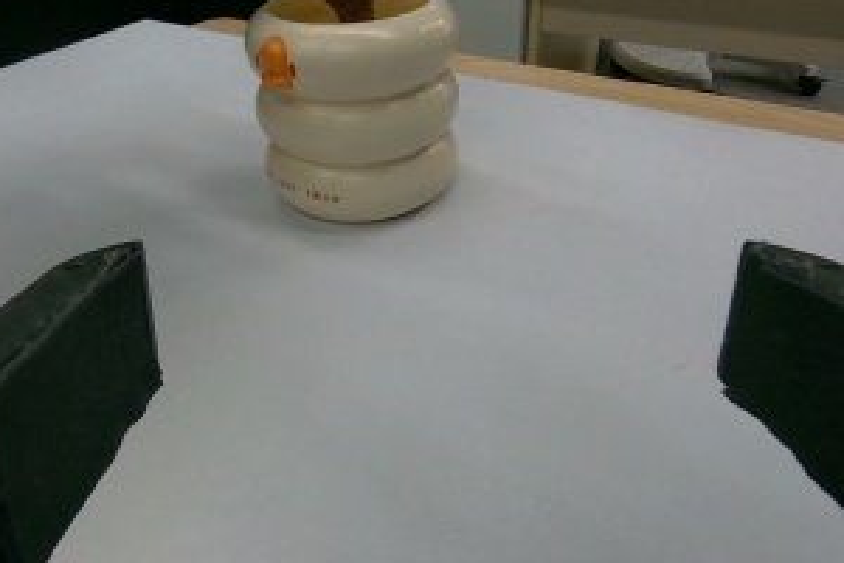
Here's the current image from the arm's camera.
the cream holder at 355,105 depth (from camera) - 27.5 centimetres
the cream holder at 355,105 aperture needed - 9.7 centimetres
